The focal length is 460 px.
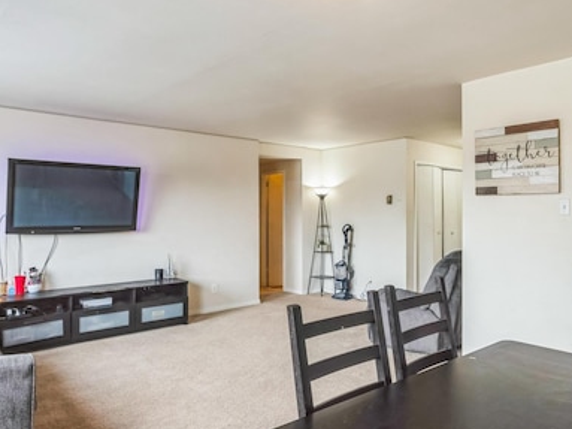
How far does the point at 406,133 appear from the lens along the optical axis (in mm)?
5970

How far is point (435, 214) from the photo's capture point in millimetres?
6679

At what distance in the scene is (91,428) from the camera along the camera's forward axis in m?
2.95

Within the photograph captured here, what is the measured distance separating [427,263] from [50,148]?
4.91m

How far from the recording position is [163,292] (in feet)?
18.1

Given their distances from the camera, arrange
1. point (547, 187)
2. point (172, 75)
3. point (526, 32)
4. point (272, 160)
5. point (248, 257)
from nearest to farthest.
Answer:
point (526, 32), point (547, 187), point (172, 75), point (248, 257), point (272, 160)

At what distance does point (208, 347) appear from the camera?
15.1 ft

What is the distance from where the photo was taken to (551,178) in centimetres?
302

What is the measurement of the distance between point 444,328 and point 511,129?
2081 millimetres

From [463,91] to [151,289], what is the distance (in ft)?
12.8

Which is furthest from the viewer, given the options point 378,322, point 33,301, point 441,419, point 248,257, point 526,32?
point 248,257

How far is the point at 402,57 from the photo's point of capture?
307cm

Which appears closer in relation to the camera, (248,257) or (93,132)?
(93,132)

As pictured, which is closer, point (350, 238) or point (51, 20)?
point (51, 20)

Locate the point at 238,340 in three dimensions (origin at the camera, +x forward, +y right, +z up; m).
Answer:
(4.81, -0.46, -1.29)

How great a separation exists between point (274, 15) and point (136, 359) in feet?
10.5

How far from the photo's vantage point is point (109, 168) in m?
5.38

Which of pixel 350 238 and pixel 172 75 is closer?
pixel 172 75

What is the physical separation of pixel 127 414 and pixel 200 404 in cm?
44

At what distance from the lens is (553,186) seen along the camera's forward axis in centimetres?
301

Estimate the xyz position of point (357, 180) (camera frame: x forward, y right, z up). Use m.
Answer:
(6.95, 1.12, 0.53)

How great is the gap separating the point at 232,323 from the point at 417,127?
3.26 meters

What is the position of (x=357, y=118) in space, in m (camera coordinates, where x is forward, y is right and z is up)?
(5.10, 0.82, 1.07)
